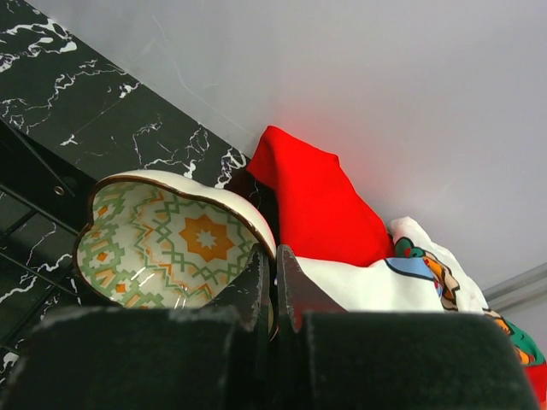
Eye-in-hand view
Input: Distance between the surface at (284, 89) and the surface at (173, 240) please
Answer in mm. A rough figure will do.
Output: About 235mm.
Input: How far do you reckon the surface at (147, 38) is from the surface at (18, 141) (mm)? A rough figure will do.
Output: About 223mm.
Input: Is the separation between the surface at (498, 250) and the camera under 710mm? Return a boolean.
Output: True
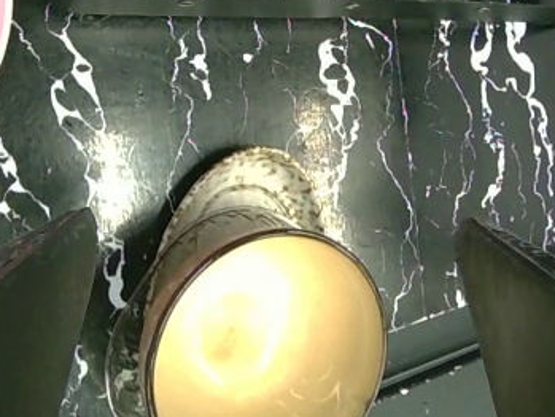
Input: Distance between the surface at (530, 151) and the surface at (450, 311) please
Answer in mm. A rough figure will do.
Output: About 141mm.
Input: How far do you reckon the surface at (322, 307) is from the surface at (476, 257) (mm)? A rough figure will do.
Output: About 219mm.
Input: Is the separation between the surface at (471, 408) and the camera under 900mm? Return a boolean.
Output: True
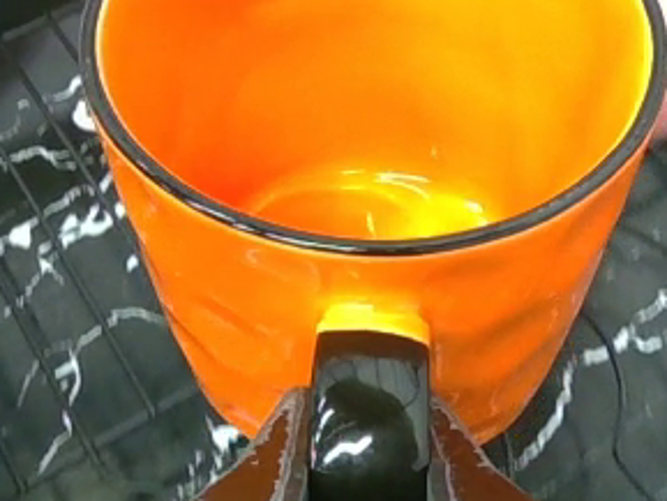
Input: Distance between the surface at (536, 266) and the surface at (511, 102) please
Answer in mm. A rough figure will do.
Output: About 64mm.
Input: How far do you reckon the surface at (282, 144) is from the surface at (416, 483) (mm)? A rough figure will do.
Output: About 101mm.
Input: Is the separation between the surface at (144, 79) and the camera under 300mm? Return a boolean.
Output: True
